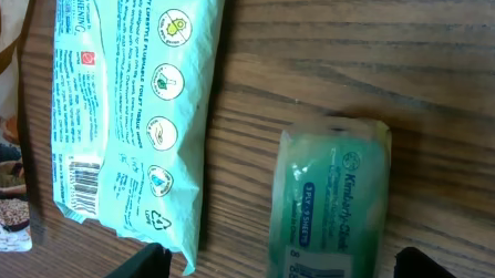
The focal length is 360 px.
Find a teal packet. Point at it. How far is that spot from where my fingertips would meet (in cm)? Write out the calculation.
Where the fingertips would meet: pixel (291, 264), depth ≈ 9.5 cm
Teal packet: pixel (331, 177), depth ≈ 8.0 cm
Forward = object depth - fingertip depth = 8.0 - 9.5 = -1.5 cm
Right of the fingertips ≈ 0.9 cm
Down from the fingertips ≈ -2.5 cm
Total distance = √(forward² + right² + down²) = √((-1.5)² + 0.9² + (-2.5)²) = 3.1 cm
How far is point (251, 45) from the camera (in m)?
0.142
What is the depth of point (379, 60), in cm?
12.4
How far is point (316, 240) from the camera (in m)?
0.082
